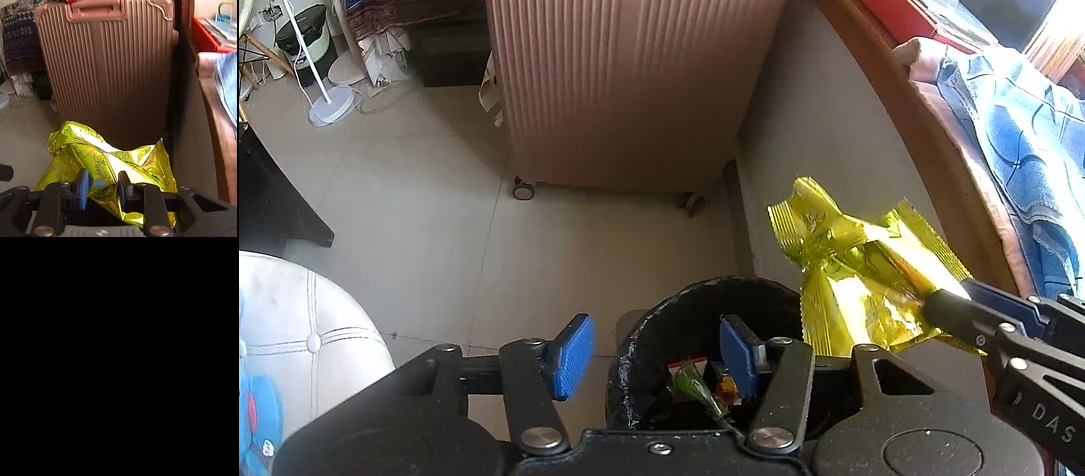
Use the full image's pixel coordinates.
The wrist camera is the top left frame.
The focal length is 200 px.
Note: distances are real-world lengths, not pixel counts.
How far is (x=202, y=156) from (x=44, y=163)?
86.5 cm

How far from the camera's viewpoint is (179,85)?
29.57 inches

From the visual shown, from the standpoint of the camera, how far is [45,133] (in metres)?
1.189

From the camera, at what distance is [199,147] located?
0.453 m

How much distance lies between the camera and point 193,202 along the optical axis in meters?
0.074

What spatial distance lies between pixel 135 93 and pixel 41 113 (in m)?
0.875

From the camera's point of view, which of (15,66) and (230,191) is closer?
(230,191)

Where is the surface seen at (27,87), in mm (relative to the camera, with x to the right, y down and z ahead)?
(-740, -256, 1500)

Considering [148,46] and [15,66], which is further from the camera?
[15,66]

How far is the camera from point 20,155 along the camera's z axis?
1.062 meters

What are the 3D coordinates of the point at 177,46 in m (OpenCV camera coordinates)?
(0.204, -0.242, 0.623)

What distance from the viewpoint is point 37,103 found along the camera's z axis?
1452 millimetres

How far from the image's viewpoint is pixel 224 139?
0.220m

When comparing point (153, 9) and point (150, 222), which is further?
point (153, 9)

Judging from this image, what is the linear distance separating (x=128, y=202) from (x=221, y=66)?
0.876 ft

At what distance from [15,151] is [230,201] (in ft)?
3.909

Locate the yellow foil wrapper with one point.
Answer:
(105,159)

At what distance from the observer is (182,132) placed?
752 millimetres
